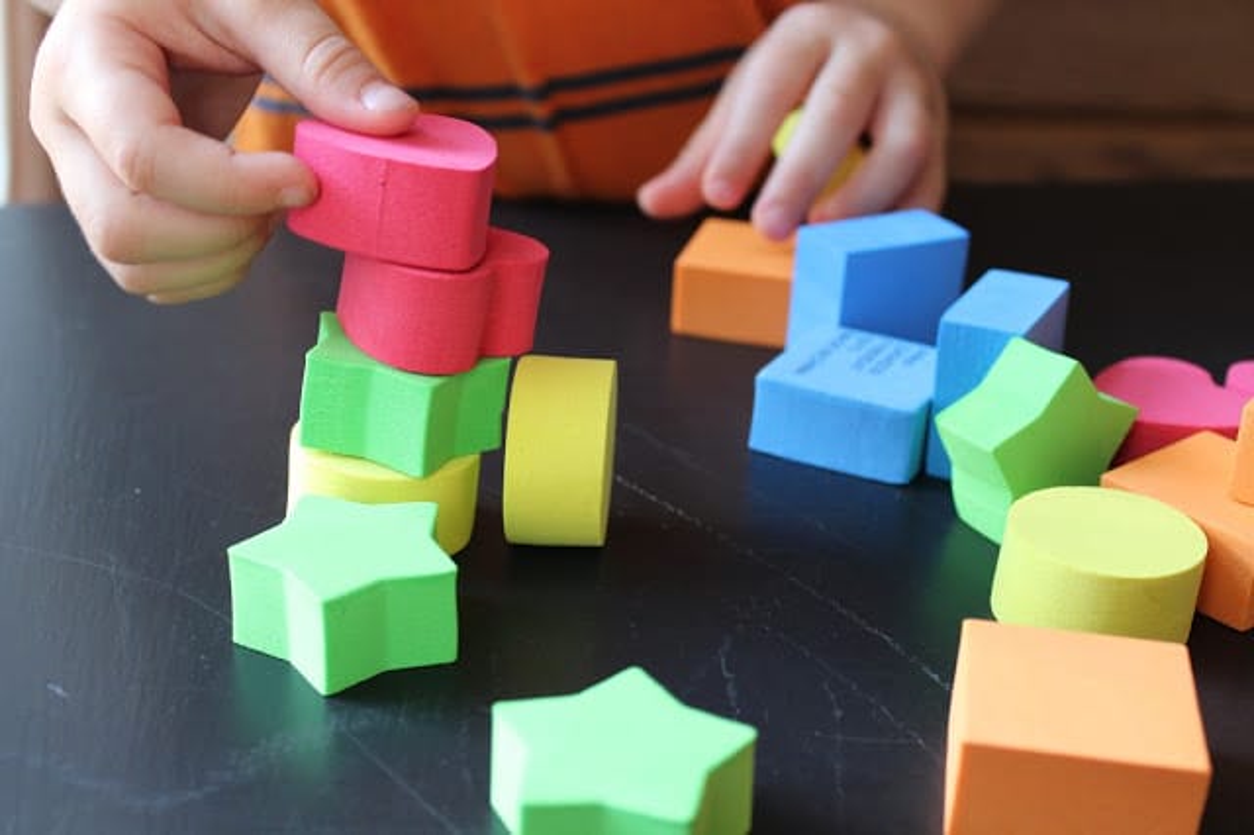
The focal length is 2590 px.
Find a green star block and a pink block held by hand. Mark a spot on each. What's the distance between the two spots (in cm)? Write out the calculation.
Green star block: at (345, 590), depth: about 43.3 cm
Pink block held by hand: at (400, 193), depth: about 45.7 cm
Difference across the image: about 6.9 cm
Depth difference = 45.7 - 43.3 = 2.4 cm
Straight-line distance = sqrt(difference across the image^2 + depth difference^2) = sqrt(6.9^2 + 2.4^2) = 7.3 cm
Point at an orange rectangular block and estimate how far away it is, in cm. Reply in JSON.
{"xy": [731, 285], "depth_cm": 59.1}
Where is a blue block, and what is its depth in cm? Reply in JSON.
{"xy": [990, 336], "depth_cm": 51.8}
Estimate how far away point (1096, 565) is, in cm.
45.1
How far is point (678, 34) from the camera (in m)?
0.693
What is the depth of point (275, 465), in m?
0.510
